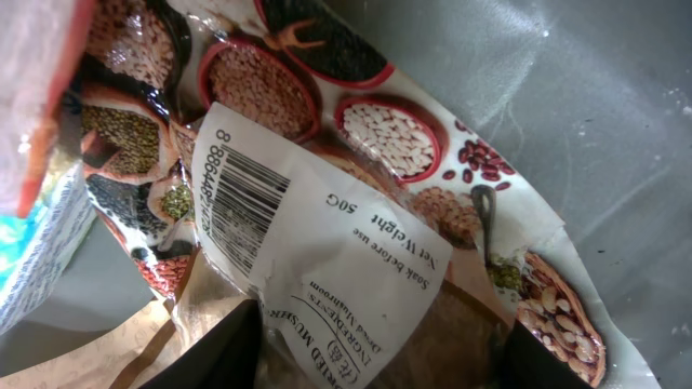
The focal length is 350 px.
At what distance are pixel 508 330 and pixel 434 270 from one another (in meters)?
0.020

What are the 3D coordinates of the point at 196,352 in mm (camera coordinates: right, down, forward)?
(-27, 28, 63)

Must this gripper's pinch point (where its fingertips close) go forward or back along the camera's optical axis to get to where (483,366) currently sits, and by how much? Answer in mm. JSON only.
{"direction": "back", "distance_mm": 26}

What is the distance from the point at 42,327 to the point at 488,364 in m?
0.196

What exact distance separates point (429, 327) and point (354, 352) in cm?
1.6

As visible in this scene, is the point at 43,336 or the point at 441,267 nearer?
the point at 441,267

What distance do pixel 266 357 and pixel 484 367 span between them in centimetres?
4.6

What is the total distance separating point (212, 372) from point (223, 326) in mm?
15

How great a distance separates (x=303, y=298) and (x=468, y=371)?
3.6 centimetres

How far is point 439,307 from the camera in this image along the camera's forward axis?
0.066m

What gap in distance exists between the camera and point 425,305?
6.6 cm

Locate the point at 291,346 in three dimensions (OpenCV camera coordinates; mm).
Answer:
(-12, 31, 72)

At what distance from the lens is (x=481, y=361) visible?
0.069m

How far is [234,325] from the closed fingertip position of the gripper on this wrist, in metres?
0.032

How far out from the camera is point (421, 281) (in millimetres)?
65

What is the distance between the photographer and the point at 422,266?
0.213 feet

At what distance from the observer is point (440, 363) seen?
6.8cm

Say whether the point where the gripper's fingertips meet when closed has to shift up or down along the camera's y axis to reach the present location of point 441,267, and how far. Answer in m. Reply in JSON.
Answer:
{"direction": "up", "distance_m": 0.020}

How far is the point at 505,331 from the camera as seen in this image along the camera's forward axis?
6.8cm

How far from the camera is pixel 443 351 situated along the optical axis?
2.65 inches

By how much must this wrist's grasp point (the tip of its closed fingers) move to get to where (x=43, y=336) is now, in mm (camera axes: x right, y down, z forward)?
(-141, 33, 68)

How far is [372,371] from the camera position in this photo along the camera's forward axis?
0.068 m

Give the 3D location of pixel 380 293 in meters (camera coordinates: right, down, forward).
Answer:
(0.006, 0.019, 0.066)

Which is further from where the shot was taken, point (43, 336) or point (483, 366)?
point (43, 336)
